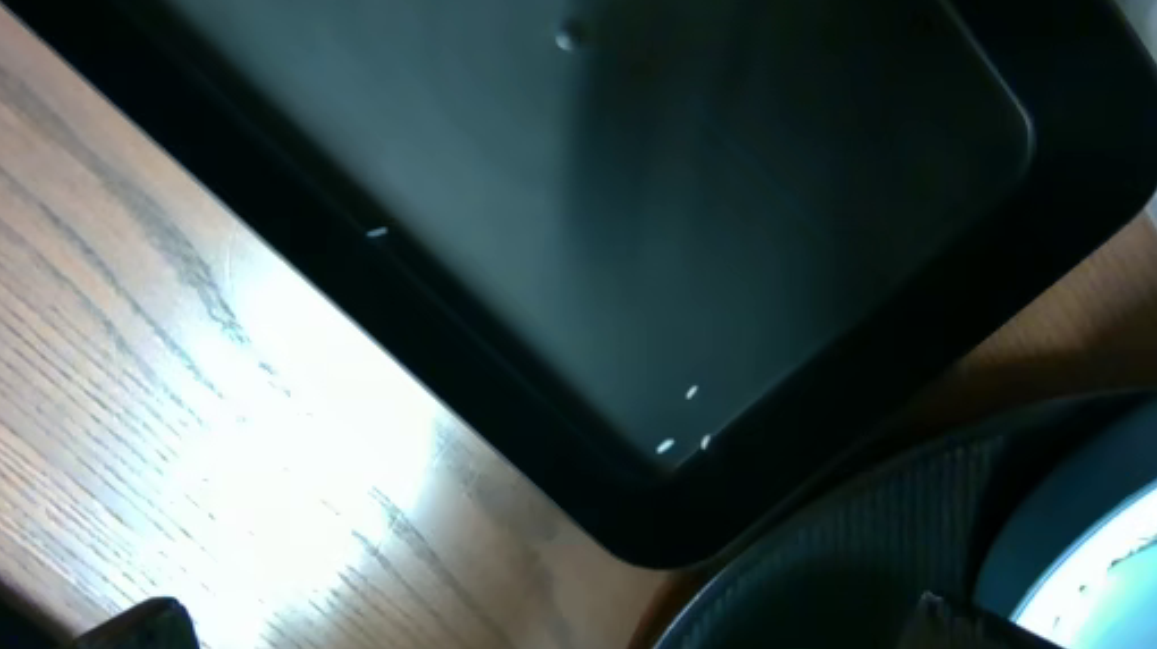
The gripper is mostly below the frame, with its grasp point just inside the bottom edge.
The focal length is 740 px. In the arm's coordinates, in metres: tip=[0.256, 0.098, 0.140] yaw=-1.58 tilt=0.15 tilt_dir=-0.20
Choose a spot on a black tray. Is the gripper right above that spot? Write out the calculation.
Black tray: at (643, 182)
Where the gripper would land: (534, 334)
Error right in the picture ≈ 0.034 m
Error up in the picture ≈ 0.049 m
Picture right, in the arm's axes = (cos(yaw), sin(yaw)) = (cos(-1.58), sin(-1.58)) = (-0.009, -1.000)
Picture up, in the arm's axes = (-sin(yaw), cos(yaw)) = (1.000, -0.009)
Move = error right × picture right + error up × picture up = 0.034 × (-0.009, -1.000) + 0.049 × (1.000, -0.009) = (0.049, -0.034) m
Goal = tip + move = (0.256, 0.098) + (0.049, -0.034) = (0.305, 0.064) m
Length of the move = √(0.049² + (-0.034)²) = 0.060 m
Lined up (within 0.02 m)? 0.060 ≥ 0.02, so no
